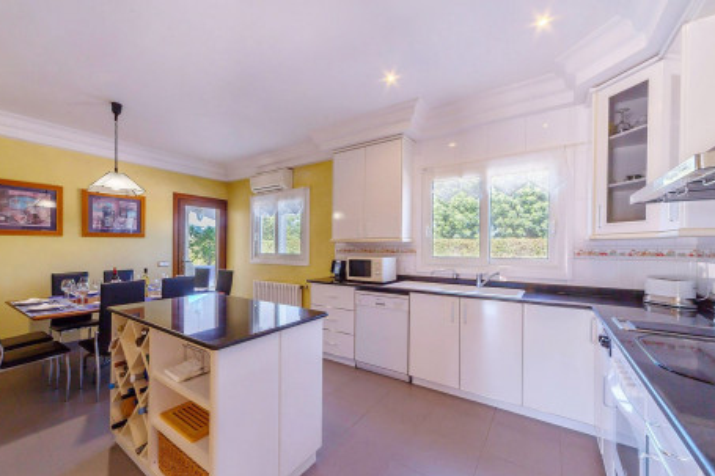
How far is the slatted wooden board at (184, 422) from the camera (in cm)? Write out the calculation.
Endpoints: (171, 407), (206, 436)
Physical size ≈ 23.5 cm
Size in pixels = √((206 − 171)² + (436 − 407)²) = 45 px
Focal length ≈ 300 px
Depth = focal length × physical size / size in pixels = 300 × 23.5 / 45 = 156.7 cm
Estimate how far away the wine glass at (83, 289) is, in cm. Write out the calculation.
Endpoints: (82, 276), (82, 304)
Physical size ≈ 26.7 cm
Size in pixels = 304 − 276 = 28 px
Depth = focal length × physical size / size in pixels = 300 × 26.7 / 28 = 286.1 cm
